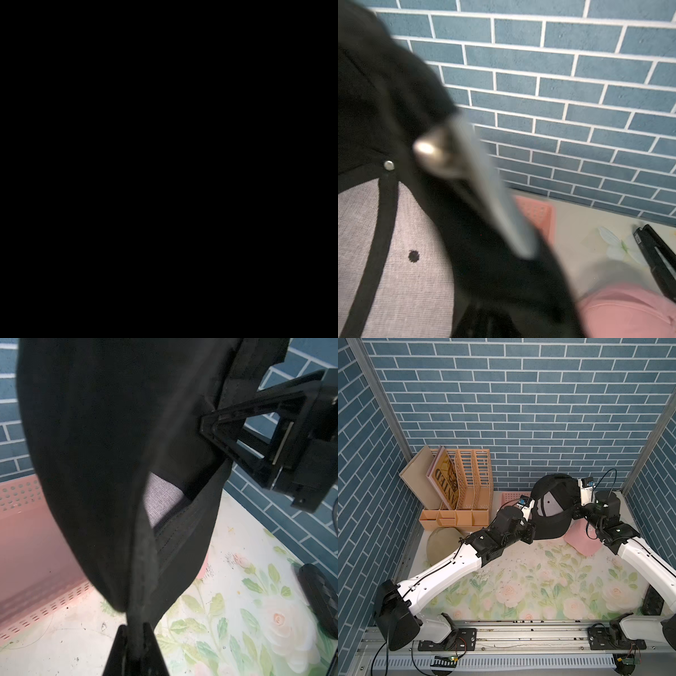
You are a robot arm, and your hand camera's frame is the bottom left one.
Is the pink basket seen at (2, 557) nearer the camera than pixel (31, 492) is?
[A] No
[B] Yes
[B] Yes
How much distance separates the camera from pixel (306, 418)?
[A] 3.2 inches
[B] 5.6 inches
[B] 5.6 inches
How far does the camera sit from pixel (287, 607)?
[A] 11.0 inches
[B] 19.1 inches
[B] 19.1 inches
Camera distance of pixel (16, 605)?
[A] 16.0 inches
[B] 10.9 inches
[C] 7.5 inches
[B] 10.9 inches
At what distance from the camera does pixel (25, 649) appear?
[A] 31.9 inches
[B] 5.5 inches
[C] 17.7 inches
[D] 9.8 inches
[D] 9.8 inches
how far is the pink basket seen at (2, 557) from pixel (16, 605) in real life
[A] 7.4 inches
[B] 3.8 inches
[B] 3.8 inches
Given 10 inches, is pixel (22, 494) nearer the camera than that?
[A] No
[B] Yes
[A] No
